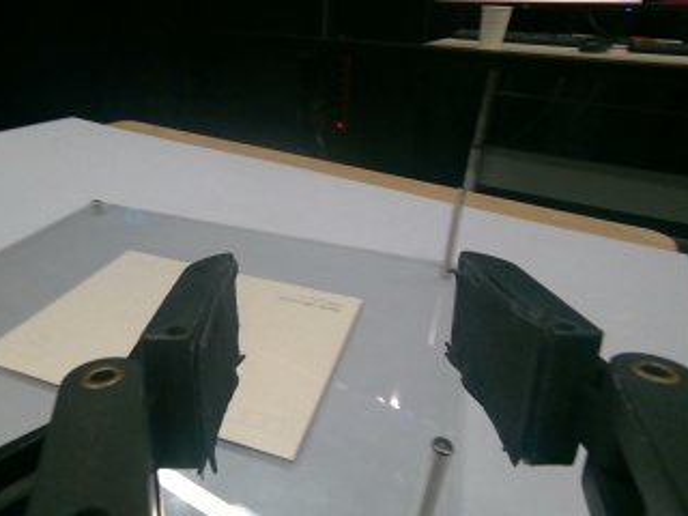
1. Where in the image do you see a short metal post, and how far from the camera (in meters)? If it isn't there, say "missing".
column 439, row 446, 0.213 m
2. How far is the point at column 407, row 252 from me, looking through this camera? Answer in meters. Number only.
0.382
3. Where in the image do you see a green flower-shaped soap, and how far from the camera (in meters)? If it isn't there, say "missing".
missing
4. From this vantage point, how far off is the paper seen at column 295, row 351? Answer in meters. Number only. If it isn't there, say "missing".
0.265
5. What's the depth to the point at column 323, row 375? Answer in meters. Number only.
0.251
